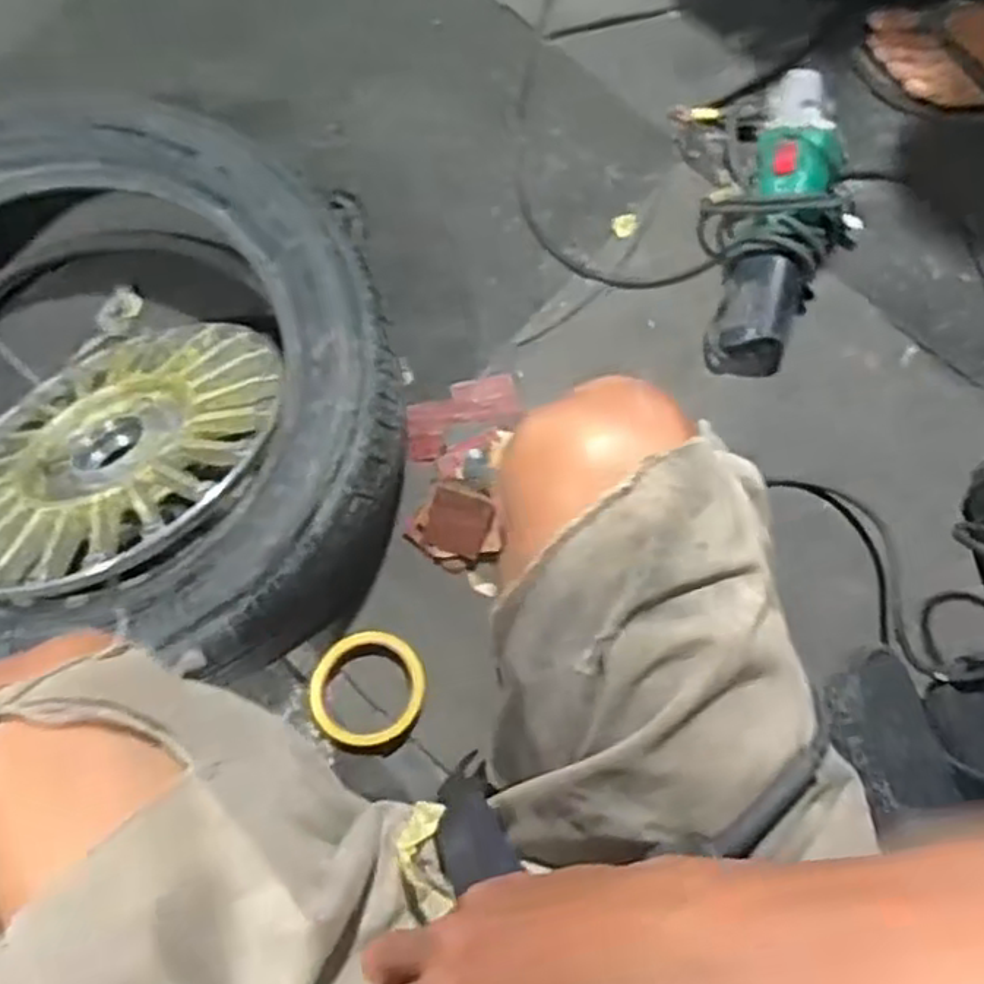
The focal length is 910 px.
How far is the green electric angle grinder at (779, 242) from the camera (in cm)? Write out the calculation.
Edge pixels: (768, 87), (777, 372)
Actual size ≈ 27.0 cm
Size in pixels = √((777 - 768)² + (372 - 87)²) = 285 px
Depth = focal length · actual size / size in pixels = 910 · 27.0 / 285 = 86.2 cm
